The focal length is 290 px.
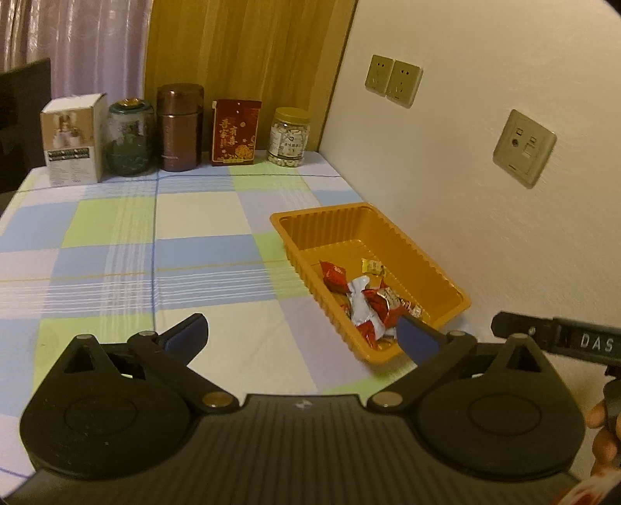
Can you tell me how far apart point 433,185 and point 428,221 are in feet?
0.220

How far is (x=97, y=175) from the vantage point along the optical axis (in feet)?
1.687

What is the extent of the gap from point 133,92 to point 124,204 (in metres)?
1.073

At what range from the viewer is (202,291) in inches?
15.18

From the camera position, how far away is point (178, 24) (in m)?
0.472

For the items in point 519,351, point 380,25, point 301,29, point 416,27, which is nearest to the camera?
point 519,351

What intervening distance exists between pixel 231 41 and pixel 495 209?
656mm

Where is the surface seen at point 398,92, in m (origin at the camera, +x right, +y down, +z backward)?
(0.200, -0.318, -0.520)

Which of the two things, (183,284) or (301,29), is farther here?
(301,29)

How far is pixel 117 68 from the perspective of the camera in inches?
40.10

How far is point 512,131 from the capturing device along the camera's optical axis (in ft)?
1.037

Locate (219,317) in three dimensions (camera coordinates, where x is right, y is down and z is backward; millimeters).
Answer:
(-106, 92, -359)

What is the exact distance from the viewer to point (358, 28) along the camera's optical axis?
59.2 centimetres

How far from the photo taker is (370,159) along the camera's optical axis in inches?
25.27

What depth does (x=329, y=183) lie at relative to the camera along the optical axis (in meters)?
0.707

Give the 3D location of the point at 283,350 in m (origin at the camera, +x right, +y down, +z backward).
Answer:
(-0.022, 0.127, -0.342)

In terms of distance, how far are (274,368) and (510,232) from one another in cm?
38.1

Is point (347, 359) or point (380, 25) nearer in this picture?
point (347, 359)

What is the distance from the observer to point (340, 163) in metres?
0.756

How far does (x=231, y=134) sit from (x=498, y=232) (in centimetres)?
57.8

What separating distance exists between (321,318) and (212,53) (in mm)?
623

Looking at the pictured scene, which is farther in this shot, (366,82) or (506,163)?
(366,82)

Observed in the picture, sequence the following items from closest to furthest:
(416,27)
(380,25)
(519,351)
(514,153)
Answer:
(519,351) < (514,153) < (416,27) < (380,25)
